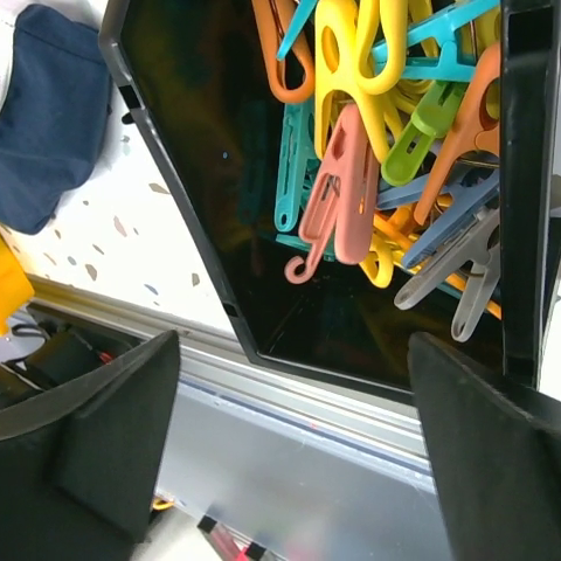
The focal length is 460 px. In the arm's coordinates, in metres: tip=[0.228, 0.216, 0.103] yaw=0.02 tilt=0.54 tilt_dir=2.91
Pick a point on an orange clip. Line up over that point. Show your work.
Orange clip: at (269, 22)
Spot straight below the gripper: (363, 250)
Offset right in the image ≈ -0.050 m
Offset up in the image ≈ 0.074 m
Image right, in the arm's axes = (cos(yaw), sin(yaw)) = (cos(0.02), sin(0.02)) = (1.000, 0.020)
Image up, in the arm's axes = (-sin(yaw), cos(yaw)) = (-0.020, 1.000)
Move = offset right × image right + offset up × image up = -0.050 × (1.000, 0.020) + 0.074 × (-0.020, 1.000) = (-0.051, 0.073) m
Target = tip + move = (0.228, 0.216) + (-0.051, 0.073) = (0.177, 0.289) m
Length of the move = √((-0.051)² + 0.073²) = 0.089 m
Lined up before the move (within 0.02 m)? 0.089 ≥ 0.02, so no
